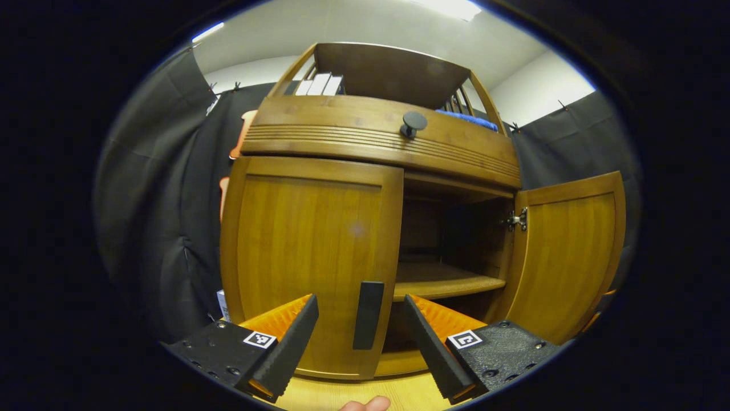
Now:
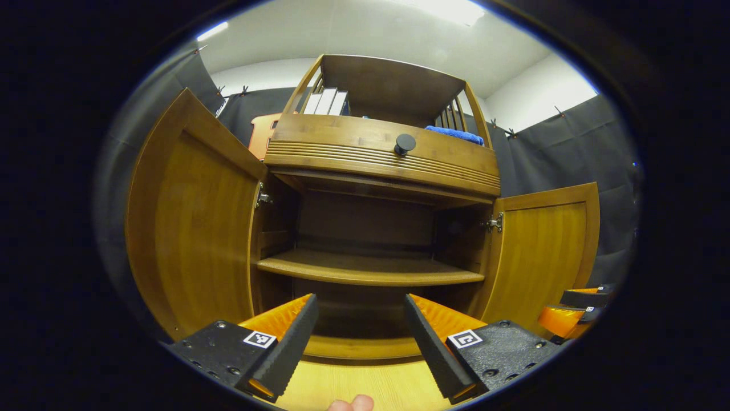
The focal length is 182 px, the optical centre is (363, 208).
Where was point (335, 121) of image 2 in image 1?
[326, 101]
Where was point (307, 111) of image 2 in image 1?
[296, 95]
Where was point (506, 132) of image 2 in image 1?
[510, 127]
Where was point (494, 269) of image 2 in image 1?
[517, 273]
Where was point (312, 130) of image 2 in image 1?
[299, 111]
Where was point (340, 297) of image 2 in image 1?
hidden
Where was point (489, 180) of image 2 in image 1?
[508, 170]
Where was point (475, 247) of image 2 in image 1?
[494, 248]
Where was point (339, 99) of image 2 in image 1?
[333, 83]
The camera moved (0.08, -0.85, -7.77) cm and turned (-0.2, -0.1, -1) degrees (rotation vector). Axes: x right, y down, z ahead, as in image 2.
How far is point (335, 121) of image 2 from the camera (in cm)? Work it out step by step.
Same point in image 1: (326, 101)
Lens distortion: too large to triangulate
Estimated depth ≈ 34.5 cm
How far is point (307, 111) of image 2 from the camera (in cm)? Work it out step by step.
Same point in image 1: (296, 95)
Lens distortion: too large to triangulate
Estimated depth ≈ 44.1 cm
